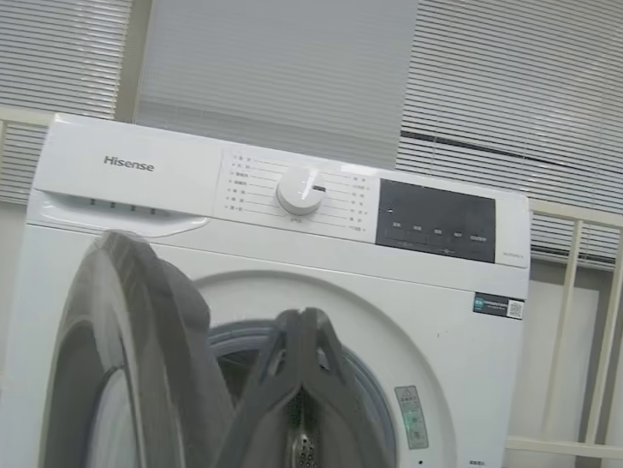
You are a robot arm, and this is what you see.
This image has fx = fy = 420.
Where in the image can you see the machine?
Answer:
<284, 203>
